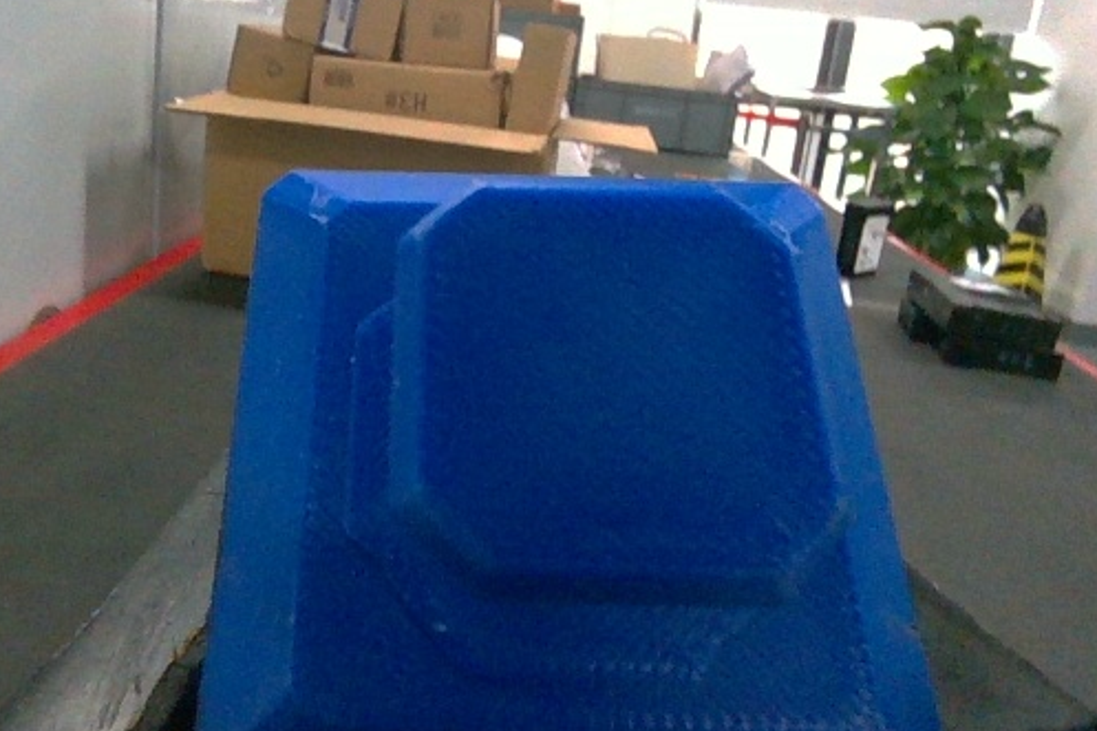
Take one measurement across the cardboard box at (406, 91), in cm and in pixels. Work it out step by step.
Physical span ≈ 26.0 cm
Edges: (312, 82), (501, 100)
Span in pixels = √((501 − 312)² + (100 − 82)²) = 190 px
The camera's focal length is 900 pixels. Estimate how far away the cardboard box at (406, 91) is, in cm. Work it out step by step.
Depth = focal length × physical span ÷ span in pixels = 900 × 26.0 ÷ 190 = 123.2 cm
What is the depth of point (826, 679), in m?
0.063
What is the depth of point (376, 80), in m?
1.198
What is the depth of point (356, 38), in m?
1.204
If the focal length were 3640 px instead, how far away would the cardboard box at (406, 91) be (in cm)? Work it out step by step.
Depth = focal length × physical span ÷ span in pixels = 3640 × 26.0 ÷ 190 = 498.1 cm
